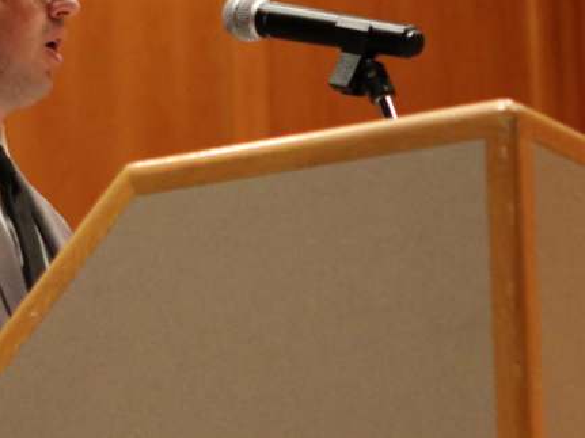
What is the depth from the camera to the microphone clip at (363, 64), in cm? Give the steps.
Opposite edges: (341, 20), (387, 119)
Physical size across the view ≈ 9.8 cm
Size in pixels = √((387 − 341)² + (119 − 20)²) = 109 px
Focal length ≈ 4630 px
Depth = focal length × physical size ÷ size in pixels = 4630 × 9.8 ÷ 109 = 416.3 cm
